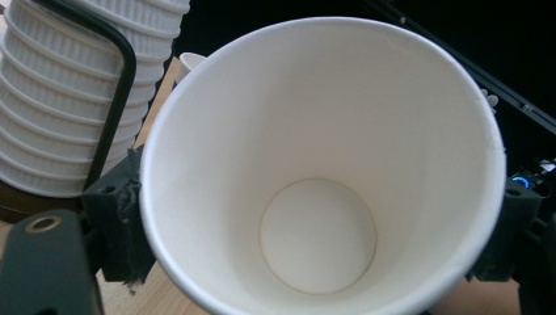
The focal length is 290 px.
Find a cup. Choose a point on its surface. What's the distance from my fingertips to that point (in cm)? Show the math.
Where the fingertips would meet: at (303, 162), depth ≈ 11.2 cm
Cup: at (315, 163), depth ≈ 11.6 cm
Forward = object depth - fingertip depth = 11.6 - 11.2 = 0.4 cm
Right of the fingertips ≈ 0.5 cm
Down from the fingertips ≈ 0.0 cm
Straight-line distance = √(forward² + right² + down²) = √(0.4² + 0.5² + 0.0²) = 0.6 cm
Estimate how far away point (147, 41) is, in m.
0.150
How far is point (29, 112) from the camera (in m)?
0.149
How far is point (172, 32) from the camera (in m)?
0.161
